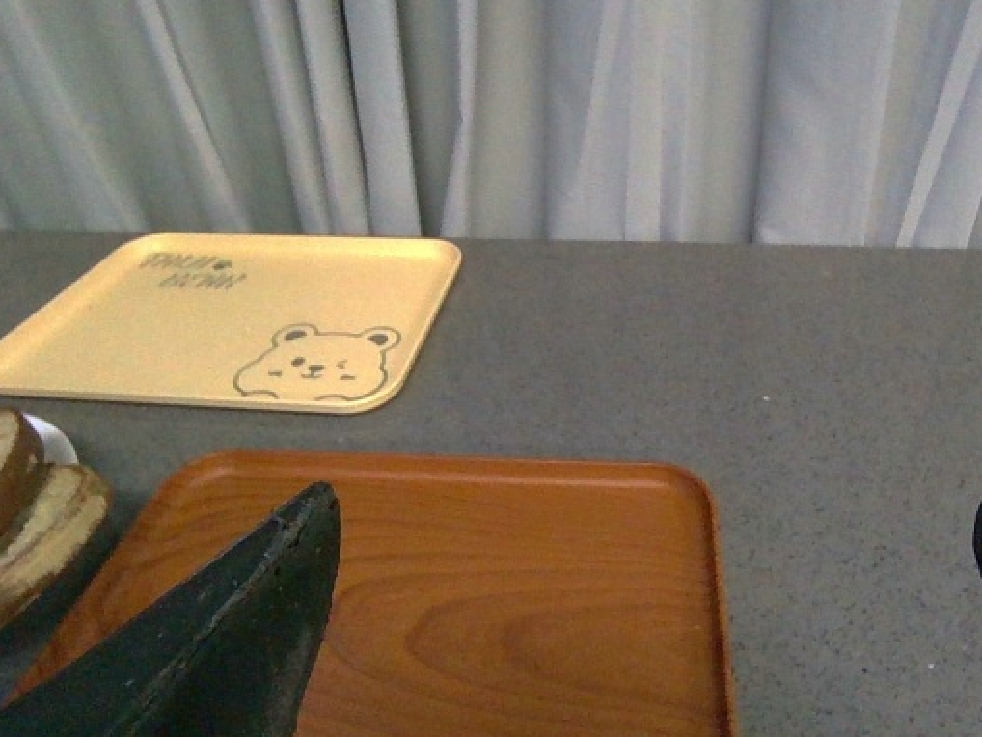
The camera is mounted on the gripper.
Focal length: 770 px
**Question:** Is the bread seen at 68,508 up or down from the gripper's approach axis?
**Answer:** down

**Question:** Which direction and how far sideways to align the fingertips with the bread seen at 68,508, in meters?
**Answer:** 0.249 m left

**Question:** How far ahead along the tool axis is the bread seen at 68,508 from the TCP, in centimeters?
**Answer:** 18.4 cm

